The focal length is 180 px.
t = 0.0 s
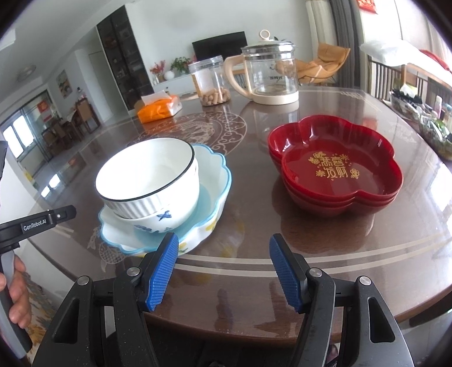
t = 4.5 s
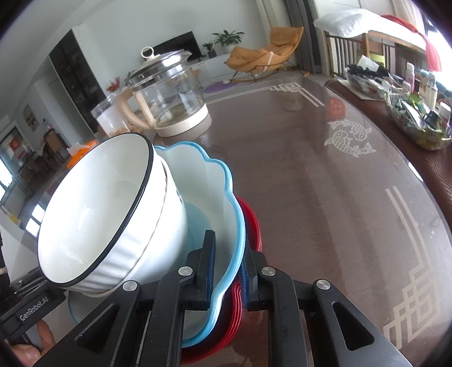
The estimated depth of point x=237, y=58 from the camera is 1.674 meters.
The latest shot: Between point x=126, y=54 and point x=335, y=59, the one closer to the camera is point x=335, y=59.
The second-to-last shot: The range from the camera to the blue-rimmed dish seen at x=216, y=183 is 0.229 meters.
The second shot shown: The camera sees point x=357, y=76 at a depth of 0.418 meters.
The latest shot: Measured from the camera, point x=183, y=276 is 0.069 meters away.
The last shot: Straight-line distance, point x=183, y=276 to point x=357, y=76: 0.722 meters.
